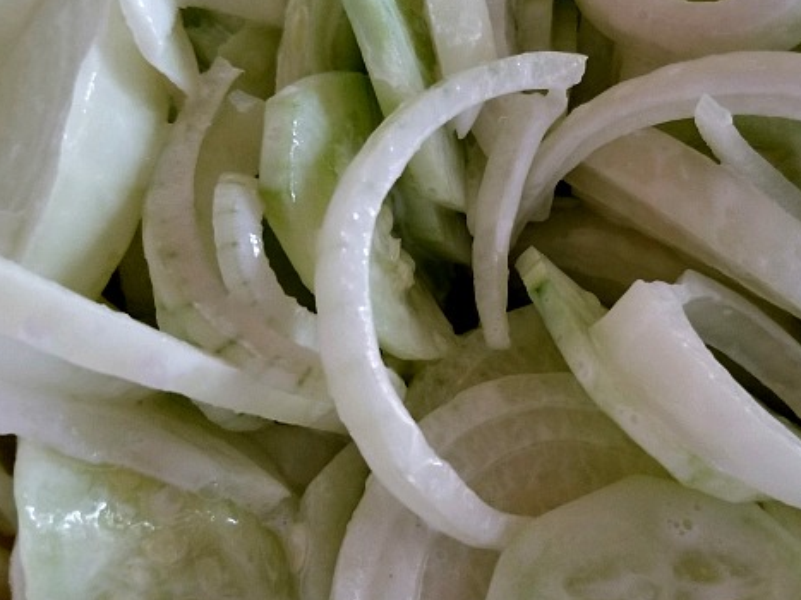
[request] The sliced white onion at (354, 297): how wide? Tell me briefly.
[reply] Around 0.006 meters across.
[request] i need the depth for the sliced white onion at (354, 297)
Tell me briefly.
[reply] Estimated at 0.166 meters.
